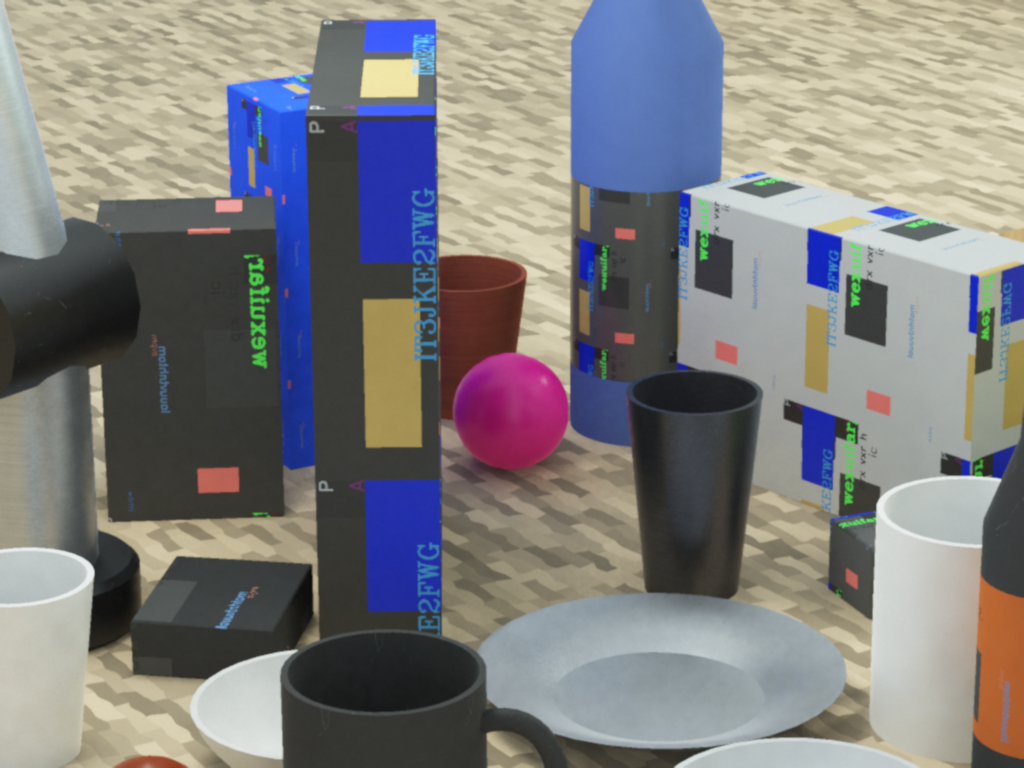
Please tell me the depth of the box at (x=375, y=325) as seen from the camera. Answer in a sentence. Judging by eye, the box at (x=375, y=325) is 1.51 m from the camera.
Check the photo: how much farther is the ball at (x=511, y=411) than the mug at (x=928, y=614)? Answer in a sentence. Relative to the mug at (x=928, y=614), the ball at (x=511, y=411) is further back by 0.34 m.
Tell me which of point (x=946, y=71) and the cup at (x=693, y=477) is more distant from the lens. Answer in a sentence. In this photo, of point (x=946, y=71) and the cup at (x=693, y=477), the more distant one is point (x=946, y=71).
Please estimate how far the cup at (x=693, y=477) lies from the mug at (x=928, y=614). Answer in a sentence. The estimated distance from the mug at (x=928, y=614) to the cup at (x=693, y=477) is 0.20 m.
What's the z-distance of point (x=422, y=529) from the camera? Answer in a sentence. Along the camera's viewing axis, point (x=422, y=529) is 1.54 m out.
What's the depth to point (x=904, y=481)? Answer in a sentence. The distance from the camera to point (x=904, y=481) comes out to 1.70 m.
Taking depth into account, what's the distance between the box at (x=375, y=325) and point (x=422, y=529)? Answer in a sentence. From the box at (x=375, y=325) to point (x=422, y=529) it is 0.11 m.
